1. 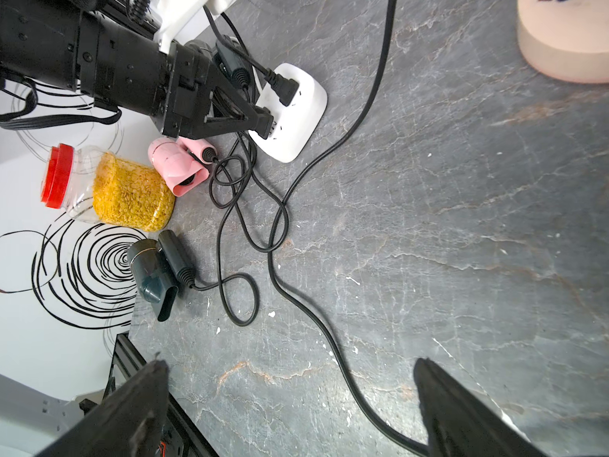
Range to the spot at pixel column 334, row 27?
32 cm
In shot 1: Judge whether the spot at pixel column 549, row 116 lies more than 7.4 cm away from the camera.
Yes
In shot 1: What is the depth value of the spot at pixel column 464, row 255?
20 cm
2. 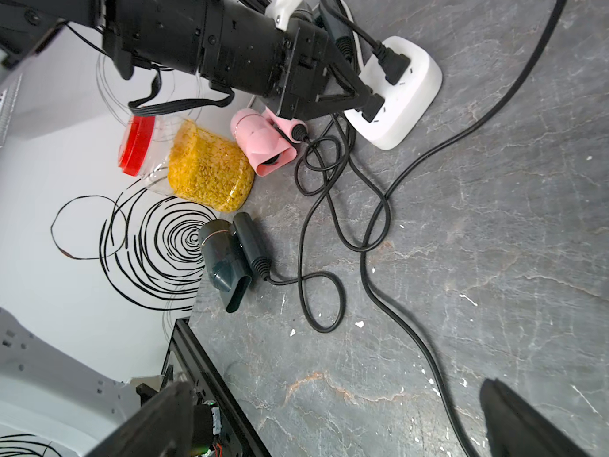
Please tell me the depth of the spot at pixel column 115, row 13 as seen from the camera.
20 cm
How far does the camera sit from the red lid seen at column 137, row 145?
49 cm
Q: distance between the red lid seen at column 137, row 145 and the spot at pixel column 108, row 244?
27 cm
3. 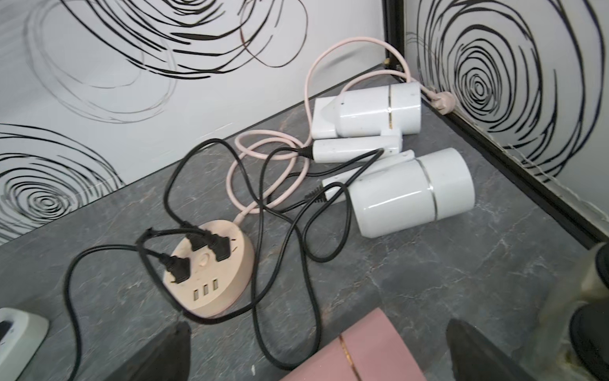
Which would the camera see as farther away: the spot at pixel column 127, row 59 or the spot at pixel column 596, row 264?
The spot at pixel column 127, row 59
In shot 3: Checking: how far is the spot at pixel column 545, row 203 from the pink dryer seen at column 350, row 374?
28 cm
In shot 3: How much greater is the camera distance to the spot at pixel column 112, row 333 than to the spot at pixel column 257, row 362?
8 cm
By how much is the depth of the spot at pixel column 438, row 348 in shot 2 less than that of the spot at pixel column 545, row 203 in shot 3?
5 cm
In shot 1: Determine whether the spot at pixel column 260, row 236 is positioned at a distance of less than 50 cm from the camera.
Yes
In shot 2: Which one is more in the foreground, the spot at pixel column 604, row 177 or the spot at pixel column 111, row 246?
The spot at pixel column 604, row 177
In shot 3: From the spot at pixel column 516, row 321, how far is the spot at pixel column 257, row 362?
24 cm
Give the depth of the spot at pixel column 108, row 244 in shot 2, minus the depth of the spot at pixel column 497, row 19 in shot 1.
45 cm
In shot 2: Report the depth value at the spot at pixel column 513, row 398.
8 cm
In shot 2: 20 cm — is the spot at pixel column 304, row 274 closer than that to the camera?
No
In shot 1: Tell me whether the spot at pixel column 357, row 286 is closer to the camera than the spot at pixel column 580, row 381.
No
